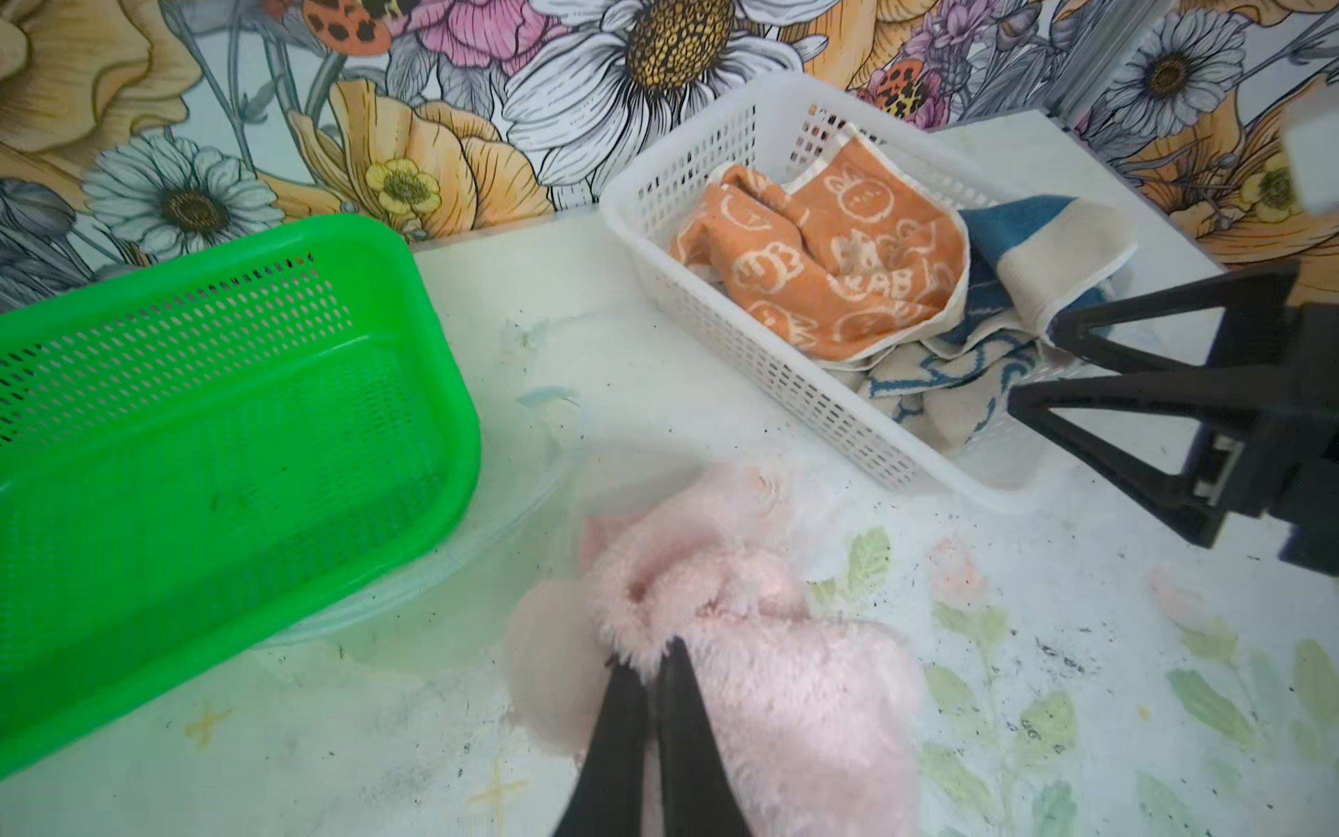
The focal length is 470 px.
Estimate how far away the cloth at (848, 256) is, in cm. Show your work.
Real size ≈ 21.7 cm
Edge pixels: (728, 166), (945, 329)
Size in pixels = √((945 - 728)² + (329 - 166)²) = 271 px
Distance from the camera = focal length × real size / size in pixels = 470 × 21.7 / 271 = 37.6 cm
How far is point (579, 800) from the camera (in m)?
0.060
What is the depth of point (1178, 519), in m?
0.183
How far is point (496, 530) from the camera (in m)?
0.347
